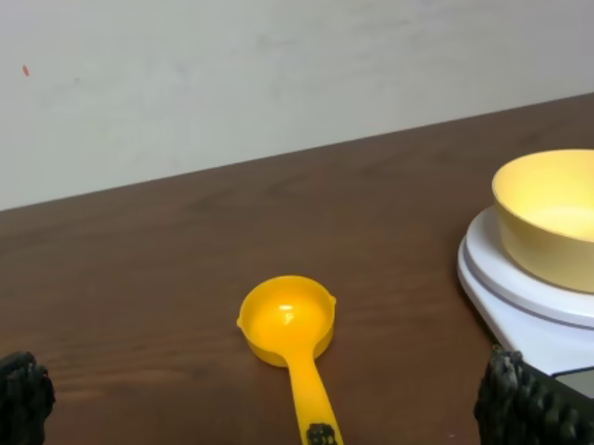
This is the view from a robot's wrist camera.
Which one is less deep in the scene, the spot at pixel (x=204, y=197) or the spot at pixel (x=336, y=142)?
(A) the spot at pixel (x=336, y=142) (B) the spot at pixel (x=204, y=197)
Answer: (B)
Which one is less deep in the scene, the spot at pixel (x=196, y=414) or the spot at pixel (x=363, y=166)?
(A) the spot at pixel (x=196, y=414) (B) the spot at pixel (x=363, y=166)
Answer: (A)
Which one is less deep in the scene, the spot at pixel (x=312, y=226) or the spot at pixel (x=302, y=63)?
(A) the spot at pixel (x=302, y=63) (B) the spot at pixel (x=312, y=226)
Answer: (B)
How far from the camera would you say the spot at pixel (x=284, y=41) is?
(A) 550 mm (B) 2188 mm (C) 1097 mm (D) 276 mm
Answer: (A)
